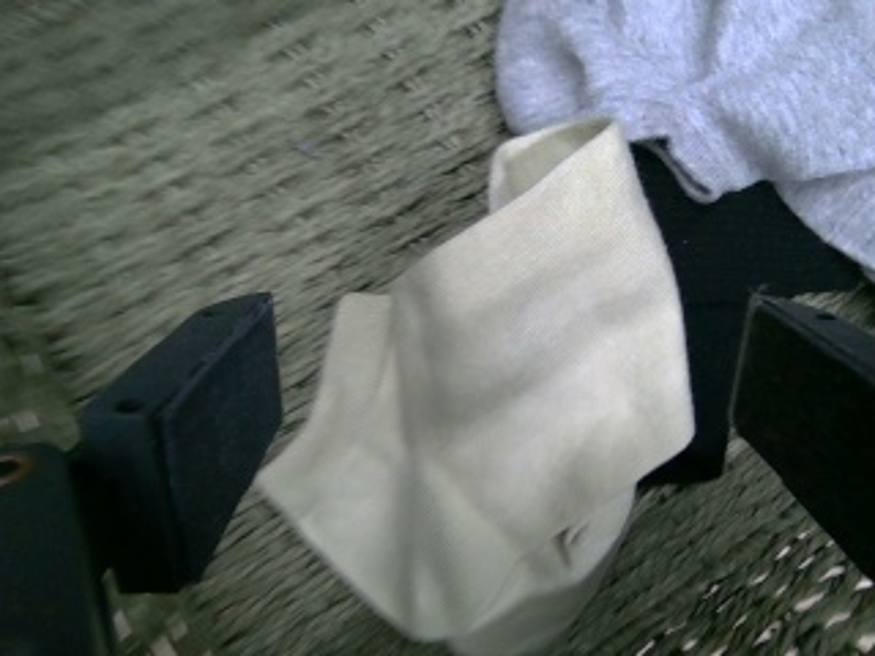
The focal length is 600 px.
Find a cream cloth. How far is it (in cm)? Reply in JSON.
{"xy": [518, 411], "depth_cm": 14.7}
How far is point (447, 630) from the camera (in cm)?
15.4
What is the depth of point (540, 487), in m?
0.149
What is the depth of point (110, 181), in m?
0.174
